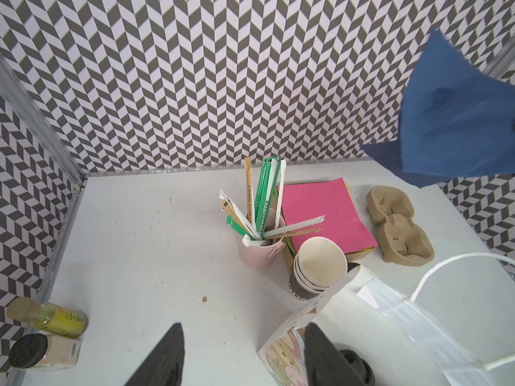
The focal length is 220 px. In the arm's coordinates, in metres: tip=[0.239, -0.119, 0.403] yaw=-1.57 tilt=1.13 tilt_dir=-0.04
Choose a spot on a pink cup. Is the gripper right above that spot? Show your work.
Pink cup: pixel (256, 256)
Going straight down, the gripper lands at: (216, 373)
Error right in the picture ≈ 0.077 m
Error up in the picture ≈ 0.190 m
Picture right, in the arm's axes = (cos(yaw), sin(yaw)) = (cos(-1.57), sin(-1.57)) = (0.001, -1.000)
Picture up, in the arm's axes = (-sin(yaw), cos(yaw)) = (1.000, 0.001)
Move = error right · picture right + error up · picture up = 0.077 · (0.001, -1.000) + 0.190 · (1.000, 0.001) = (0.190, -0.077) m
New position = tip + move = (0.239, -0.119) + (0.190, -0.077) = (0.429, -0.196) m
Distance to move = √(0.190² + (-0.077)²) = 0.205 m
Lined up (within 0.02 m)? 0.205 ≥ 0.02, so no
